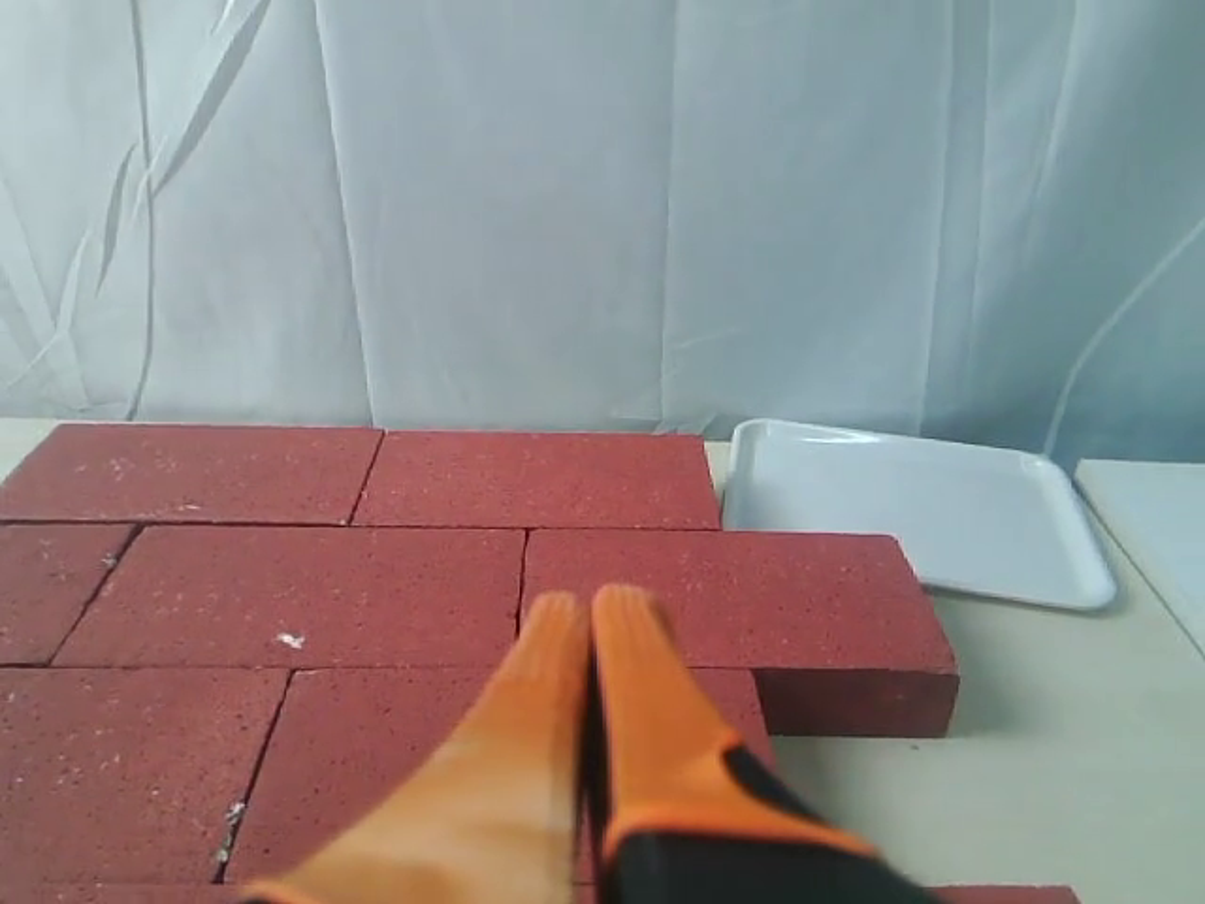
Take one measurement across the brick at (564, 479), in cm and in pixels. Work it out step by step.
Physical size ≈ 23.4 cm
Endpoints: (370, 478), (711, 481)
Apparent size = sqrt((711 - 370)^2 + (481 - 478)^2) = 341 px
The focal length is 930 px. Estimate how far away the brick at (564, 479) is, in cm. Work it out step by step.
Distance from the camera = focal length * physical size / apparent size = 930 * 23.4 / 341 = 63.8 cm
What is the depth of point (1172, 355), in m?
0.77
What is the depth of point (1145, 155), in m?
0.69
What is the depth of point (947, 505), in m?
0.72
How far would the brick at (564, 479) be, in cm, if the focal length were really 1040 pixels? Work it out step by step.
Distance from the camera = focal length * physical size / apparent size = 1040 * 23.4 / 341 = 71.4 cm
